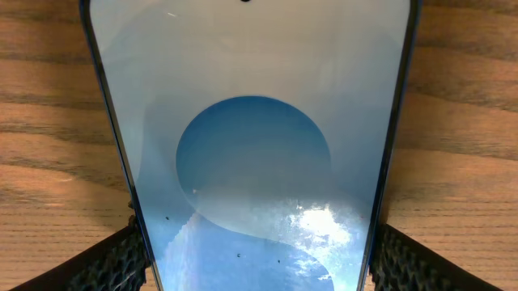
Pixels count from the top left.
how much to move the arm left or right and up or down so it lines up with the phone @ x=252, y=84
0.1 cm left and 5.7 cm up
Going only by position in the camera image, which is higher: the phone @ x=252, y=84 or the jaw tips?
the phone @ x=252, y=84
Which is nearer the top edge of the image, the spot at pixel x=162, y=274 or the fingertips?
the fingertips
